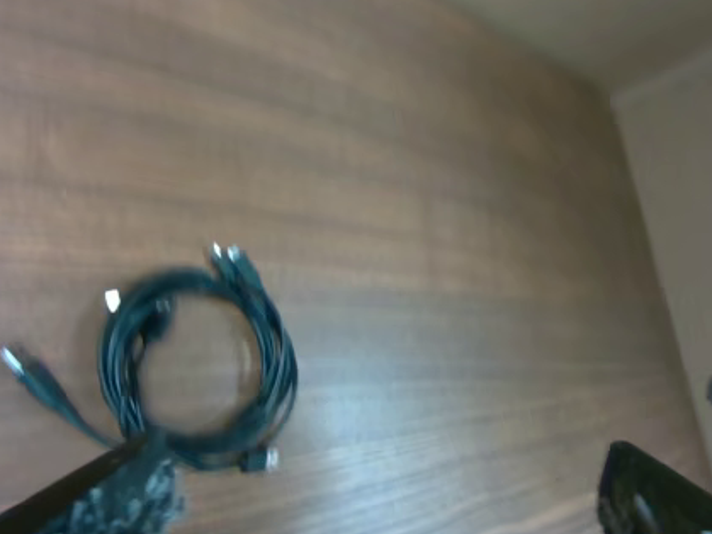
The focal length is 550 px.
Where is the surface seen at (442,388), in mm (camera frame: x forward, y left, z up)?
(499, -80, -111)

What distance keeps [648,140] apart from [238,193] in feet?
2.726

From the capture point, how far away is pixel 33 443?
29.7 centimetres

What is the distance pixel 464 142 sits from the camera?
25.16 inches

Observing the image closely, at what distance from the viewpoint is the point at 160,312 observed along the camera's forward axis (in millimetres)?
353

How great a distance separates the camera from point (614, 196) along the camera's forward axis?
0.878m

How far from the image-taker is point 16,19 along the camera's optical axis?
354mm

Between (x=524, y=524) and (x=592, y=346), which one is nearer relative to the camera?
(x=524, y=524)

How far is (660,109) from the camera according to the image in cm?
94.0

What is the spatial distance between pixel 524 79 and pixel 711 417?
609 mm

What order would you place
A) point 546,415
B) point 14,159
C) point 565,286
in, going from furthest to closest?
point 565,286
point 546,415
point 14,159

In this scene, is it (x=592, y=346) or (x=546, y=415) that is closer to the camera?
(x=546, y=415)

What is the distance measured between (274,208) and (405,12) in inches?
13.26

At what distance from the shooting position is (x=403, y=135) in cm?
56.7

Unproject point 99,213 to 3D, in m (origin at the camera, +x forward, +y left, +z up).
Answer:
(0.353, 0.158, 0.033)

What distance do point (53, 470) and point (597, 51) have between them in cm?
90.3

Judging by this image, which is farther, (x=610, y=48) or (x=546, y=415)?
(x=610, y=48)

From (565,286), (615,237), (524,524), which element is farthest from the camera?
(615,237)

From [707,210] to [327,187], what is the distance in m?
0.719

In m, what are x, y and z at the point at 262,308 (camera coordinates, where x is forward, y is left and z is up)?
(0.397, 0.065, -0.030)

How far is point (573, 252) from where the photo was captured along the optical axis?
0.733 meters

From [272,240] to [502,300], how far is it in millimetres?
285

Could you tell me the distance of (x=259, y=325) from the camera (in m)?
0.393
